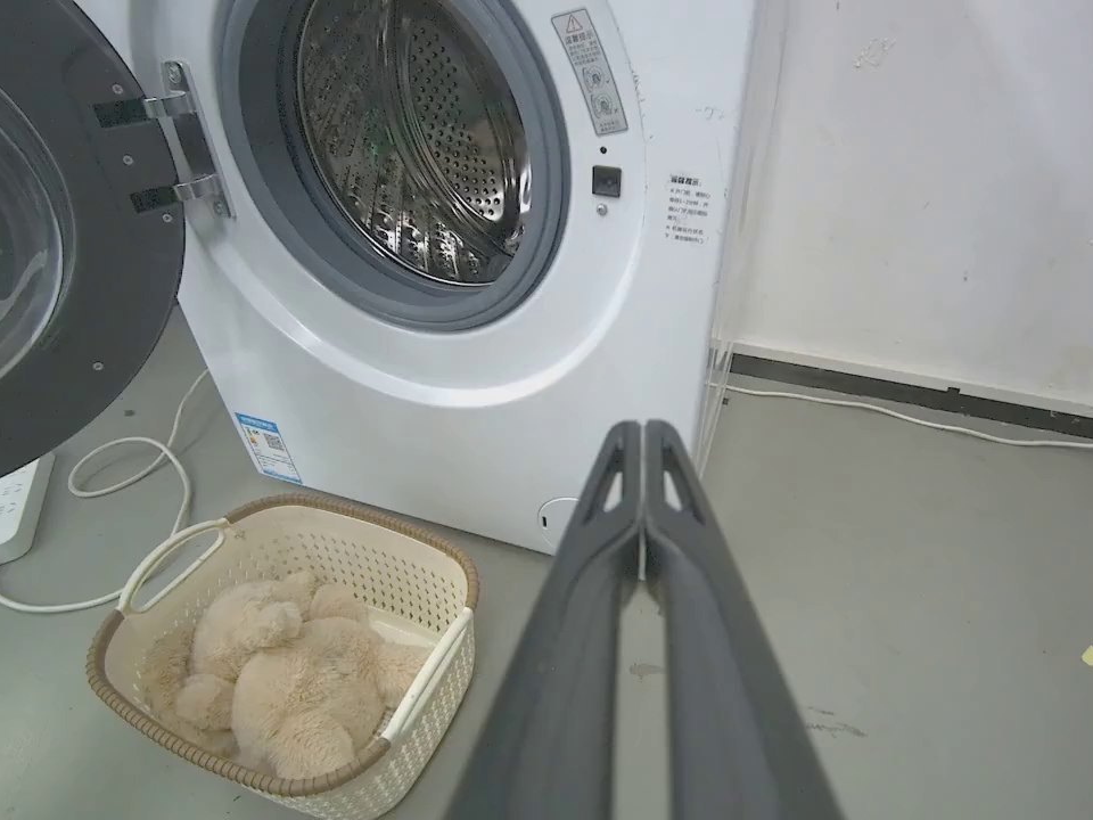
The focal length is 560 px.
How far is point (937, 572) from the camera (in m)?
0.731
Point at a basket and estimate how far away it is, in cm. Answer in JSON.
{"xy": [292, 533], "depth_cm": 60.5}
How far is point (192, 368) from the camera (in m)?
1.041
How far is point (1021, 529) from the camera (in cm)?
79.3
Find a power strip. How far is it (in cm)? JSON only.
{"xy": [8, 508], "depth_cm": 71.9}
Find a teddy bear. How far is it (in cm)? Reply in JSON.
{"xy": [317, 690], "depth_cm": 47.6}
